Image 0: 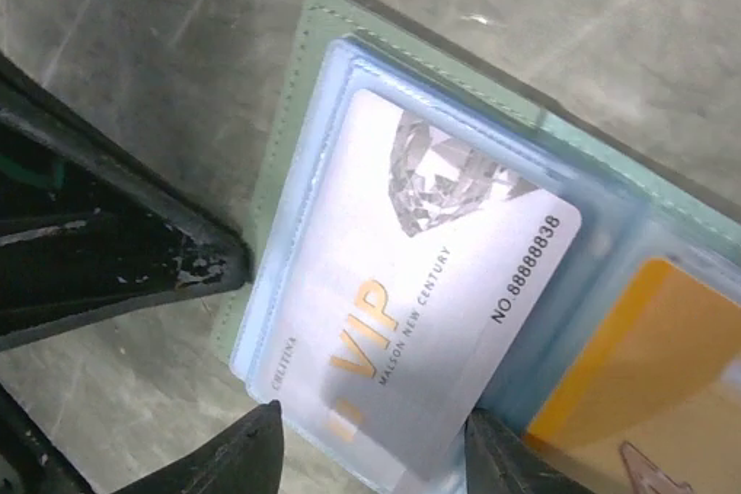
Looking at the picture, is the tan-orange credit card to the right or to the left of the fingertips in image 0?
right
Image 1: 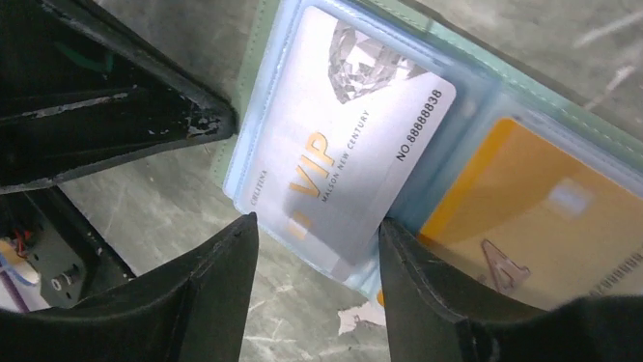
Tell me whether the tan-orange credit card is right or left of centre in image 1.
right
